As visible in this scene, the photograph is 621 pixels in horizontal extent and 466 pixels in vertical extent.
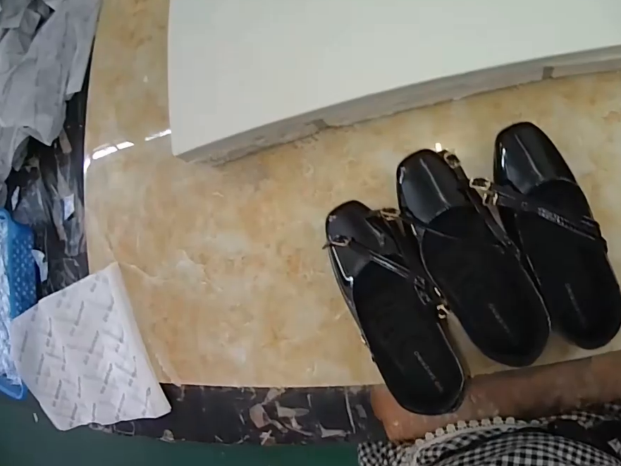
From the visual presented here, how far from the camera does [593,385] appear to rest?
0.361 m

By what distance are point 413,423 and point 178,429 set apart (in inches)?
13.14

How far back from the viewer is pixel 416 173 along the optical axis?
43.9cm

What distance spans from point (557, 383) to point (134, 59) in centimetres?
69.4

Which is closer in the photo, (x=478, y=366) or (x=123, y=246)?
(x=478, y=366)

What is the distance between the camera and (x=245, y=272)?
19.57 inches

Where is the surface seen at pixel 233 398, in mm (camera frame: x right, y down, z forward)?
(-107, 207, 519)

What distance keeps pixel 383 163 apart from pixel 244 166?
163mm

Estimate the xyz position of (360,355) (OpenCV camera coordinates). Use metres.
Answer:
(0.050, 0.131, 0.449)

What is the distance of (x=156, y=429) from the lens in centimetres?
56.8

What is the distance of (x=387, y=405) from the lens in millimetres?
446

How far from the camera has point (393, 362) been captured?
0.415m

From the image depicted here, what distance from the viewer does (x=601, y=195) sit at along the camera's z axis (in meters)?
0.356

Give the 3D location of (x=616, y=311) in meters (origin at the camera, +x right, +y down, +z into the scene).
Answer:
(0.264, 0.075, 0.308)

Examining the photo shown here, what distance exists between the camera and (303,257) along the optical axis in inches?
18.50

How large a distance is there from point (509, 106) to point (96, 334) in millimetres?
629

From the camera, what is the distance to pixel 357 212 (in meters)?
0.427

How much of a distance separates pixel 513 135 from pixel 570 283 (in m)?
0.155

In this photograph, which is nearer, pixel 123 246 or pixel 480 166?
pixel 480 166

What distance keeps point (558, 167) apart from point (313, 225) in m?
0.258
